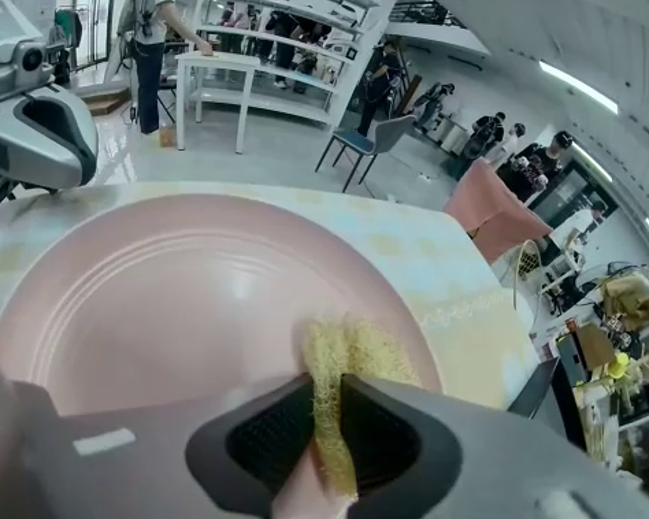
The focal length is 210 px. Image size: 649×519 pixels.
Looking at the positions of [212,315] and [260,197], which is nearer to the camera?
[212,315]

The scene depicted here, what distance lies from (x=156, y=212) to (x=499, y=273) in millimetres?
2996

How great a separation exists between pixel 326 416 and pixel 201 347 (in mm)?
78

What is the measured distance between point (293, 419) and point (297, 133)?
2788 mm

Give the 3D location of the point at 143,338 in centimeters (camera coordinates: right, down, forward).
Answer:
(-10.3, 4.3, 9.0)

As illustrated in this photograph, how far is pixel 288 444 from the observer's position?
0.073 metres

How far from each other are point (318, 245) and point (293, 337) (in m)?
0.062

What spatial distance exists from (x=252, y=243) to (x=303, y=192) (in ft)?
0.355

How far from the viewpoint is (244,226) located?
0.451 ft

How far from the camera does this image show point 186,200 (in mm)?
119

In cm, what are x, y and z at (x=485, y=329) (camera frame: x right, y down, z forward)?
(18.4, 7.8, 19.1)

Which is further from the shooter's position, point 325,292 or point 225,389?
point 325,292

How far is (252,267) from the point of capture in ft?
0.447

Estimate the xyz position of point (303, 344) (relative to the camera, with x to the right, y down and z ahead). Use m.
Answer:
(-0.013, 0.050, 0.115)

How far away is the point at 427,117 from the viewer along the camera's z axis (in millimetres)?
4342

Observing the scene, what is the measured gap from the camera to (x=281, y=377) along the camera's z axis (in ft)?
0.345

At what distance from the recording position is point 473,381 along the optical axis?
0.474ft

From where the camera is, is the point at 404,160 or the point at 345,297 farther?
the point at 404,160

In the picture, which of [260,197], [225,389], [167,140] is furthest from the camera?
[167,140]

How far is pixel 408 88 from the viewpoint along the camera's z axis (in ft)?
14.039

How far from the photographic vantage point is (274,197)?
20.3 cm

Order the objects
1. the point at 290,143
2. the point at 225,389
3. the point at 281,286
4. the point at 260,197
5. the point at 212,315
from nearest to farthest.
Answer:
the point at 225,389, the point at 212,315, the point at 281,286, the point at 260,197, the point at 290,143

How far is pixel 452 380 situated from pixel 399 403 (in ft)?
0.401
